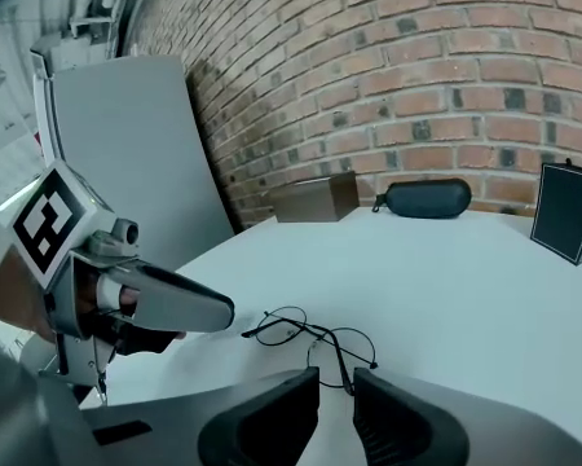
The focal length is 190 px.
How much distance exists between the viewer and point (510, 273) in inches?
5.19

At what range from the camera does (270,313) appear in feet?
0.721

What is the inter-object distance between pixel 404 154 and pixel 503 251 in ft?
0.969

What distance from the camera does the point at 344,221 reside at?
1.384ft

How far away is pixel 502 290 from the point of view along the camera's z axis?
0.393 feet

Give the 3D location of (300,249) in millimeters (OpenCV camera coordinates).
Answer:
(17, 29, 360)

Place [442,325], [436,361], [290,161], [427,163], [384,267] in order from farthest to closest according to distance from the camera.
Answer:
[290,161], [427,163], [384,267], [442,325], [436,361]

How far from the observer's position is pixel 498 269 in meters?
0.145

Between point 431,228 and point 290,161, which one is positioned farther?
point 290,161

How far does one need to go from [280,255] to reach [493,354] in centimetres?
33.3

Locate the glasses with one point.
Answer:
(309, 334)

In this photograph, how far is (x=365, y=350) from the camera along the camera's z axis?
5.23 inches

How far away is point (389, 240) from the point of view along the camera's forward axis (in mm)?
287

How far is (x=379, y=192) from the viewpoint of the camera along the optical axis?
18.07 inches

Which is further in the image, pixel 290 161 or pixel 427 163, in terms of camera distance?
pixel 290 161

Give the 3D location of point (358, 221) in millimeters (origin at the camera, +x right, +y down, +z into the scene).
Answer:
(143, -26, 402)

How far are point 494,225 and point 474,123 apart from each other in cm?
20.7
